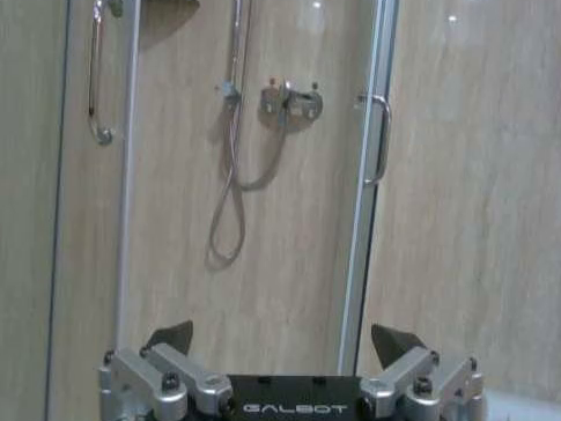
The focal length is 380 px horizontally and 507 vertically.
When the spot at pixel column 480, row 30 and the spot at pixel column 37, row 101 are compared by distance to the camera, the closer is the spot at pixel column 37, row 101.
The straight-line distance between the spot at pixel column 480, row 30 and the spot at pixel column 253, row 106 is 0.74 m.
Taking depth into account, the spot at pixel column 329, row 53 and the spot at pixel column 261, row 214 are 0.46 m apart.
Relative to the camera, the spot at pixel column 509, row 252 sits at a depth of 1.24 m.
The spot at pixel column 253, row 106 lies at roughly 1.31 m from the camera.
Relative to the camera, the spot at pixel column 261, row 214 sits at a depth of 1.32 m.
